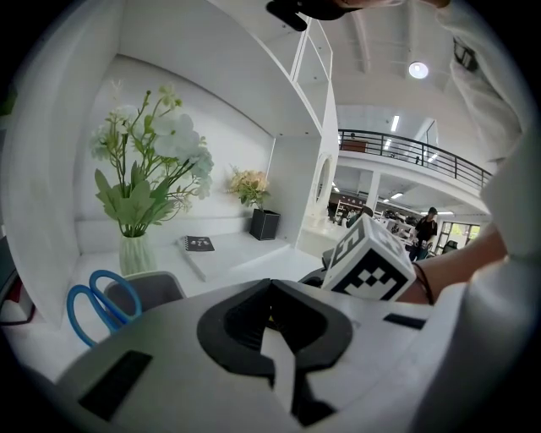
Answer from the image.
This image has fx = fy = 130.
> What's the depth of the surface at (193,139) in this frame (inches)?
Estimated at 4.3 inches.
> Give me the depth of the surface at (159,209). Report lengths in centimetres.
Depth: 13.9 centimetres.
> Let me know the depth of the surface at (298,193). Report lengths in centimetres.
Looks like 54.3 centimetres.
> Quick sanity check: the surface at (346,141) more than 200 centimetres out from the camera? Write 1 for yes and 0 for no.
1
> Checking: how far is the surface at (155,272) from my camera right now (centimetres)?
I'd estimate 12.2 centimetres.
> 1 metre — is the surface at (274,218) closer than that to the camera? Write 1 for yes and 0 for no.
1
